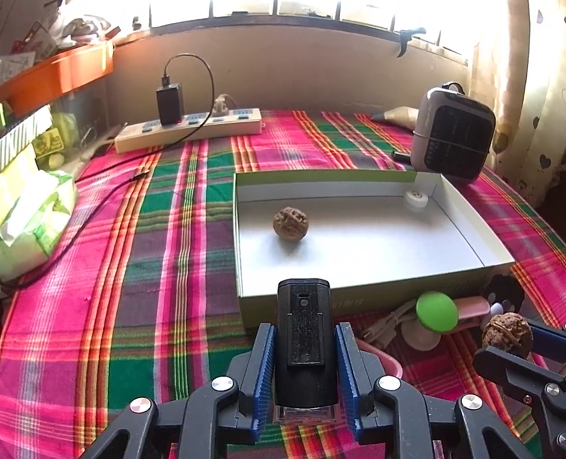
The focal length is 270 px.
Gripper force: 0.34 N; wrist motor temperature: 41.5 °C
So how far away from us is the shallow green box seen at [326, 177] in this picture in mm? Answer in JSON. Answer: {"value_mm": 278}
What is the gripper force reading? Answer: The gripper force is 0.34 N.
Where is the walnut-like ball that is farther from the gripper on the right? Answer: In the shallow open box.
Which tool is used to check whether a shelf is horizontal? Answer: A spirit level.
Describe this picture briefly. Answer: A gripper holds a black object over a table with a colourful plaid cloth, where a shallow open box, a power strip and assorted small items are laid out.
What's the spatial distance between the point seen at [453, 134] and the spot at pixel [507, 121] in mm? Answer in JSON. Answer: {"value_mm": 274}
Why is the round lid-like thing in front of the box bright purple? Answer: It isn't purple; it is green.
